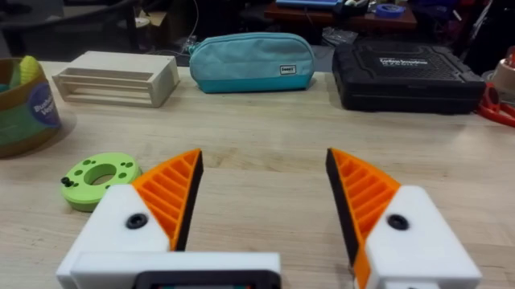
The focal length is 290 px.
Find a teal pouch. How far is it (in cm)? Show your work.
Position in the image: (253, 61)
Endpoints: (189, 64), (314, 59)
Size in pixels = √((314 - 189)² + (64 - 59)²) = 125 px
Real size ≈ 23.8 cm
Distance = focal length × real size / size in pixels = 290 × 23.8 / 125 = 55.2 cm
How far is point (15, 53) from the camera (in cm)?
96.4
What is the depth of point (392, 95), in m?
0.495
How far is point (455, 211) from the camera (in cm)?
35.1
